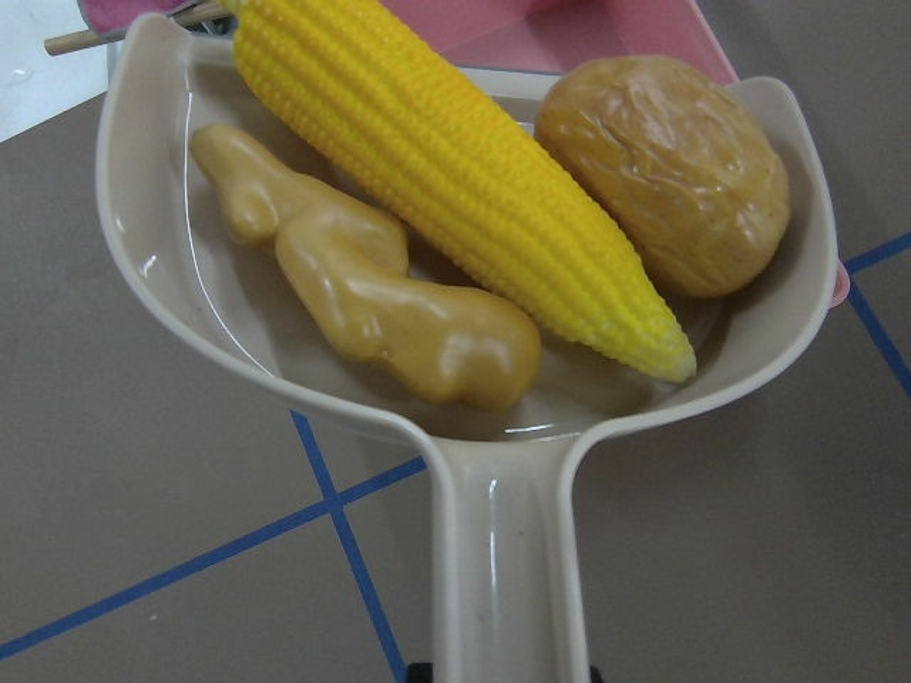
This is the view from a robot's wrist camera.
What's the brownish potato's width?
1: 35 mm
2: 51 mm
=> 2: 51 mm
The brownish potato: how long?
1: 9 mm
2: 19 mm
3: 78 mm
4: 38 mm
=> 3: 78 mm
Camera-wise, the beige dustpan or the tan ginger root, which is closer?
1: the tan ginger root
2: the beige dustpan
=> 2: the beige dustpan
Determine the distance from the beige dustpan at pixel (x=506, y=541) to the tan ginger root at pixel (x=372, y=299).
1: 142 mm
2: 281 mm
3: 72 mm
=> 3: 72 mm
